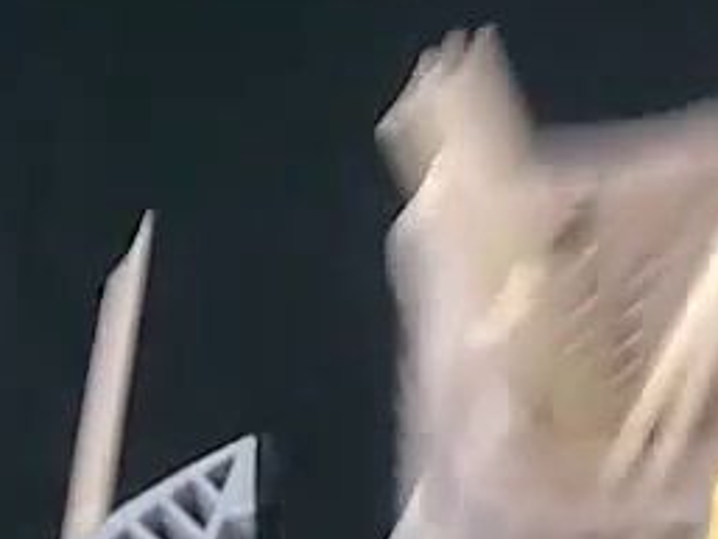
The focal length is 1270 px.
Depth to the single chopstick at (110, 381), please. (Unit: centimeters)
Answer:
Approximately 35.9 centimeters.
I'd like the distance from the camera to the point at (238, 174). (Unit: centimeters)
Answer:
Somewhere near 39.1 centimeters.
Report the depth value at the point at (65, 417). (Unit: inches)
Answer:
Around 13.9 inches.
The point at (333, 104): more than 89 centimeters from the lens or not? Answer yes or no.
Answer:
no
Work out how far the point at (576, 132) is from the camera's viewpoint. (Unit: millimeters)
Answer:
Looks like 398 millimeters.
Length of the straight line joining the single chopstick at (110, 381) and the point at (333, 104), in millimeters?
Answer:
Estimated: 113 millimeters.
